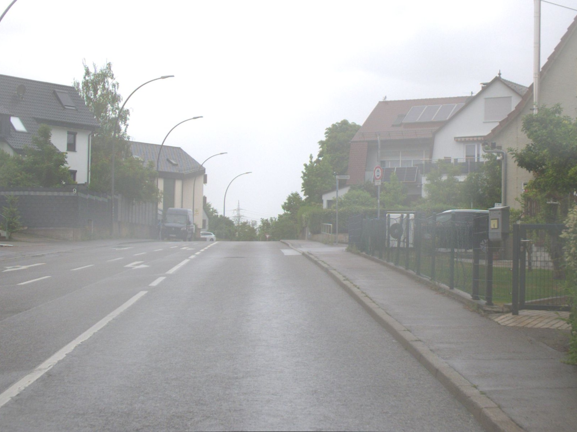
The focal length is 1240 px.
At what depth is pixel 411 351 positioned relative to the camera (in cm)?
1208

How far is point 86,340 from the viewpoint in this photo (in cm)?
1355

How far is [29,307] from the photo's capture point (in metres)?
17.9

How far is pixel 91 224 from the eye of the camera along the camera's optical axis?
64.0 metres

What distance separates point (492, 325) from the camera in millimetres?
13948

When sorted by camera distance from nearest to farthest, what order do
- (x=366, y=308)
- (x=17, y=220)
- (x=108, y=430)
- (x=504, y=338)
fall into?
(x=108, y=430) < (x=504, y=338) < (x=366, y=308) < (x=17, y=220)

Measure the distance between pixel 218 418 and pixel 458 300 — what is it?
9.21 meters

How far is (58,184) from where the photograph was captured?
63590 mm

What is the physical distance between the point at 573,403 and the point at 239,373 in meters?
3.20

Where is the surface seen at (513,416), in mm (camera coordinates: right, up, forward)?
(1467, -1300, 8077)

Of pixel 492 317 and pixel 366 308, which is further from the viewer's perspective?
pixel 366 308

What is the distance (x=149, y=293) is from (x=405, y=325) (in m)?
7.46

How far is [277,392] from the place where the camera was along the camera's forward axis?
960 cm

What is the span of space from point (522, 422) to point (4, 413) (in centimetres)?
361

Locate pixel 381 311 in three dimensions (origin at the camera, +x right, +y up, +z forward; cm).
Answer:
(120, -123, 1600)

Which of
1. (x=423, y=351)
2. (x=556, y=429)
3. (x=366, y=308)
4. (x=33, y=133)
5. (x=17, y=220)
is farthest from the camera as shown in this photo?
(x=33, y=133)

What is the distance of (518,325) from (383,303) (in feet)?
10.9

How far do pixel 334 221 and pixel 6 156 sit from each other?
22878 mm

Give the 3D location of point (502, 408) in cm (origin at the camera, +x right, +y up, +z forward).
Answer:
(144, -129, 835)

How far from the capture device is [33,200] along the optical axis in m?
63.5

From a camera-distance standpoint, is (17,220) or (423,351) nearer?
(423,351)

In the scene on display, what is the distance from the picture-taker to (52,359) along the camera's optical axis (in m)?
11.8
